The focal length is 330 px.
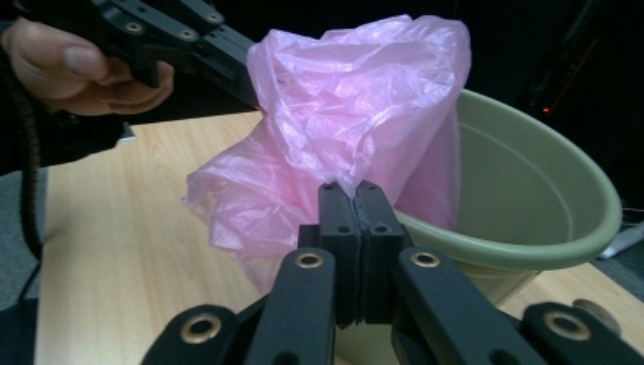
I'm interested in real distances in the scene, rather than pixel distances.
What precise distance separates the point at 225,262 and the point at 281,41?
0.257 metres

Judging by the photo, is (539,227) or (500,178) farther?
(500,178)

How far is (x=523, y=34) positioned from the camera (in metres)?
1.329

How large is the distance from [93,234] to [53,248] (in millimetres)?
35

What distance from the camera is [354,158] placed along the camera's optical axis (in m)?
0.138

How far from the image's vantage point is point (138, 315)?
11.77 inches

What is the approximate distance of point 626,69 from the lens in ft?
4.475

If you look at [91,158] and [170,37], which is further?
[91,158]

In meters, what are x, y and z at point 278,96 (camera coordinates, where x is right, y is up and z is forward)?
(-0.020, 0.041, 0.157)

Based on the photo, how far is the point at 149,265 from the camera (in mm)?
339

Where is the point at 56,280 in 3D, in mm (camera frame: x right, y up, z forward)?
(-252, -93, 312)

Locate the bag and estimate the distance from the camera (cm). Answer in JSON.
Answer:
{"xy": [357, 99], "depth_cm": 16.3}

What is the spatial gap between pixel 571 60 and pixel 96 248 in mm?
2112

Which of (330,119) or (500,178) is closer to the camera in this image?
(330,119)

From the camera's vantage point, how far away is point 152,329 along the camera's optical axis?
29.1 centimetres

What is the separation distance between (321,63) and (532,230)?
0.221 m

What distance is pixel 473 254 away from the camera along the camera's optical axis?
15.5 centimetres

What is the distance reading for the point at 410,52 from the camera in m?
0.177

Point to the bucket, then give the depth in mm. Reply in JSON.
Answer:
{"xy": [533, 206], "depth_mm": 273}
